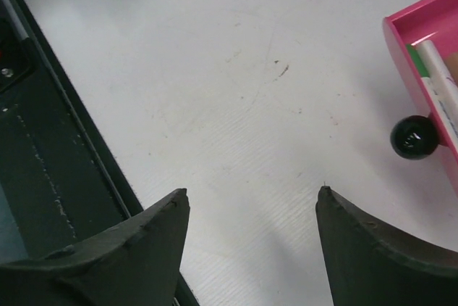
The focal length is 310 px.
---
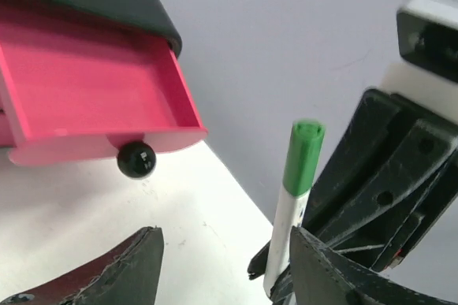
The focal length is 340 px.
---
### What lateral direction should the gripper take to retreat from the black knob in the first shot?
left

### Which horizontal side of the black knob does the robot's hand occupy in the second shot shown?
right

